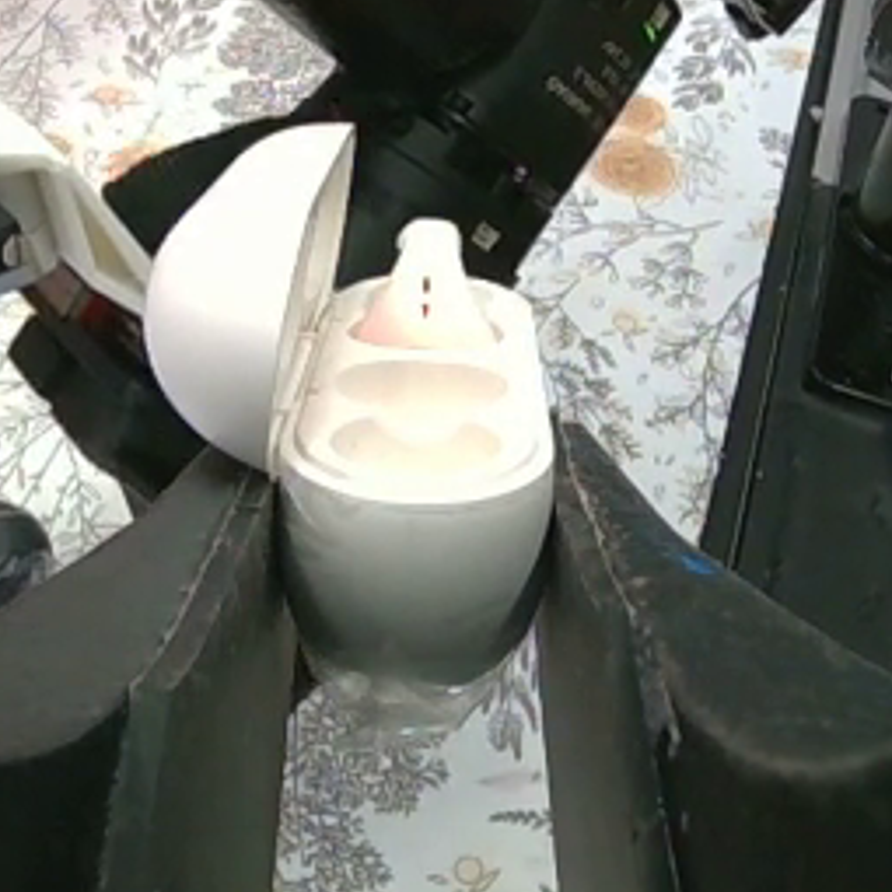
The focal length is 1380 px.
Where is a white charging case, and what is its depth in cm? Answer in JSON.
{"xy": [407, 456], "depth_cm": 11.3}
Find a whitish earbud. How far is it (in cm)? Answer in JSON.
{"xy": [425, 309], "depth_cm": 13.2}
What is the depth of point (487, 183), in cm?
27.0
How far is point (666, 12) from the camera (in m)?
0.279
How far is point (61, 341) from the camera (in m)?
0.268
